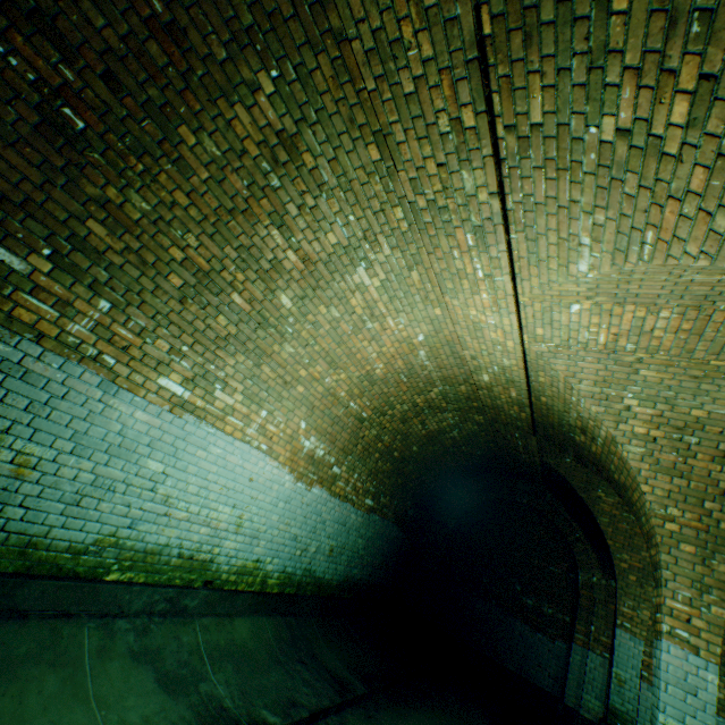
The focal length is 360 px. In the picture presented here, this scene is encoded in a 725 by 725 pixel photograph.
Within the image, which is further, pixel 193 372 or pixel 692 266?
pixel 193 372

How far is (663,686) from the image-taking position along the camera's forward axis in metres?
3.91

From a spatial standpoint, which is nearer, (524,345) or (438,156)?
(438,156)

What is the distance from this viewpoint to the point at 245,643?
4.39 metres

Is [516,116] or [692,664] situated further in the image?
[692,664]

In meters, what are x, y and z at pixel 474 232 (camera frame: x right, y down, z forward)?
(1.03, -1.19, 3.33)

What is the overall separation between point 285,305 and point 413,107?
2.38 metres

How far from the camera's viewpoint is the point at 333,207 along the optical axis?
140 inches

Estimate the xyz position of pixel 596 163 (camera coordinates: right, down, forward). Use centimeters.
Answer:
(151, -128, 234)

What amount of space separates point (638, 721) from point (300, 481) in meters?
8.02

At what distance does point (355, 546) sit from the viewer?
7270mm

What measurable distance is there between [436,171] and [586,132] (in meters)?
1.07

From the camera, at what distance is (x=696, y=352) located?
367 centimetres

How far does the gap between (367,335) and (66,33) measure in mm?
3786

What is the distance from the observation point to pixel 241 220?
11.3 feet

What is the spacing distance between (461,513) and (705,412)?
23.6ft

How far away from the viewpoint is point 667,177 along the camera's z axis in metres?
2.02

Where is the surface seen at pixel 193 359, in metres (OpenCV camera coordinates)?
(-1.75, -0.03, 3.76)

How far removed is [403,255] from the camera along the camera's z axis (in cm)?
404

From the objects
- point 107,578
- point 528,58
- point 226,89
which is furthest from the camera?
point 107,578

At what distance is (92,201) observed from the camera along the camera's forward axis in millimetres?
2782

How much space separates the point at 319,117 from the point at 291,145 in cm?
34

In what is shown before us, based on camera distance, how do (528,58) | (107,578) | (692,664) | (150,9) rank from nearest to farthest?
(528,58)
(150,9)
(107,578)
(692,664)
